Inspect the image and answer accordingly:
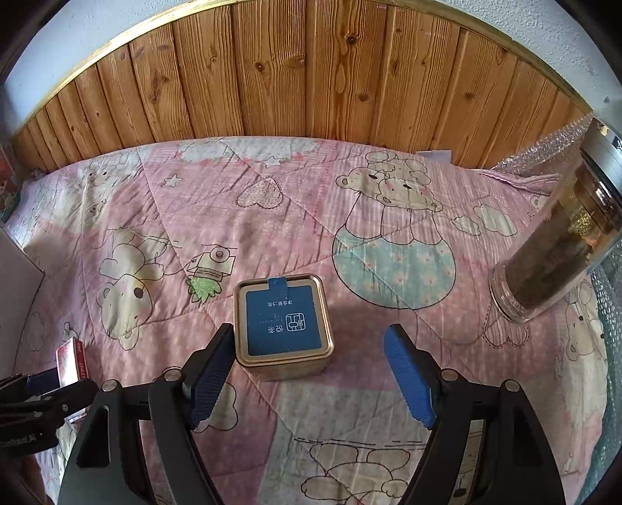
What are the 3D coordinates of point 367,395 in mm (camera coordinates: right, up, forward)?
(35, -83, 132)

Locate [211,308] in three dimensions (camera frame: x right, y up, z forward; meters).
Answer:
(-0.073, -0.033, 0.163)

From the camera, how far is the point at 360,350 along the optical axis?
149mm

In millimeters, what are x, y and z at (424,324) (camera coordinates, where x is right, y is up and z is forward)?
(84, -45, 159)

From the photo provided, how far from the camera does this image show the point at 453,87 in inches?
7.88

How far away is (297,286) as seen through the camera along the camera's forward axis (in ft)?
0.41

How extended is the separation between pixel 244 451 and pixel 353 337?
0.11m

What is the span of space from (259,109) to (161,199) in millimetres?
178

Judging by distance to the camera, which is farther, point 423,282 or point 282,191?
point 282,191

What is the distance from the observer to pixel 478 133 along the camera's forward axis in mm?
242

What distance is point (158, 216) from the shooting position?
0.707 feet

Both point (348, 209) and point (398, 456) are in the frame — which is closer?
point (398, 456)

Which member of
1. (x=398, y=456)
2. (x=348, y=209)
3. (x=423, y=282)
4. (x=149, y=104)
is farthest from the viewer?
(x=149, y=104)

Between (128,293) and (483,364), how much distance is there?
0.980ft

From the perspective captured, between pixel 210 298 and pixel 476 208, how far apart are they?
29.4 centimetres

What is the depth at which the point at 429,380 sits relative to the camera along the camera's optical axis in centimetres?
7.1

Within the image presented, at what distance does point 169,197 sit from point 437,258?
287 millimetres

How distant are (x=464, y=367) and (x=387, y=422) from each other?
2.82 inches

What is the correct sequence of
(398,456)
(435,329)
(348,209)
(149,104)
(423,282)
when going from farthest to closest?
(149,104) → (348,209) → (423,282) → (435,329) → (398,456)

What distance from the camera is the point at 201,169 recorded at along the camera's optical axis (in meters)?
0.26

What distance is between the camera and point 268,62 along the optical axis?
0.708 feet

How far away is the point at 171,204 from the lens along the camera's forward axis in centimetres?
22.6

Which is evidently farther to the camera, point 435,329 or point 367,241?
point 367,241
